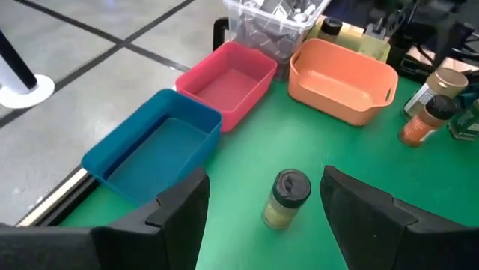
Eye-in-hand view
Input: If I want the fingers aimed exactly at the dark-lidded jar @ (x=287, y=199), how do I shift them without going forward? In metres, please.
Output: 0.042 meters right, 0.109 meters down
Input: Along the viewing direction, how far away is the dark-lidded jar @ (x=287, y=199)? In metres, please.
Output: 0.283 meters
